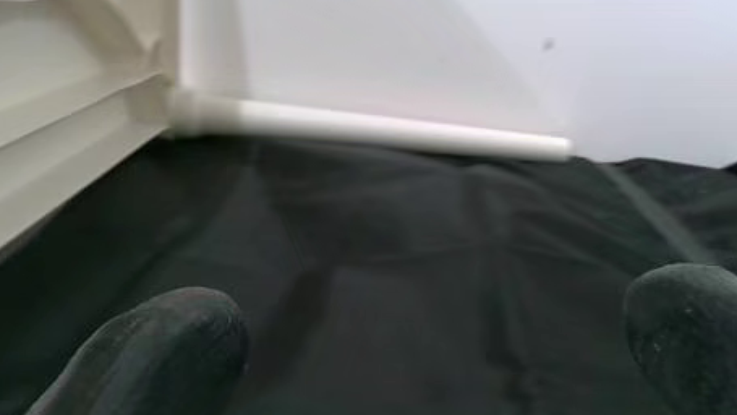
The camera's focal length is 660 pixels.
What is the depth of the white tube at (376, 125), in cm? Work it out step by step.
Physical size ≈ 40.8 cm
Opposite edges: (172, 111), (568, 139)
Apparent size = √((568 − 172)² + (139 − 111)²) = 397 px
Distance = focal length × physical size ÷ apparent size = 660 × 40.8 ÷ 397 = 67.8 cm
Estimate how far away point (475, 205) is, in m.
0.51
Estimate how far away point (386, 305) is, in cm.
33.8
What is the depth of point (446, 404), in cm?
26.3
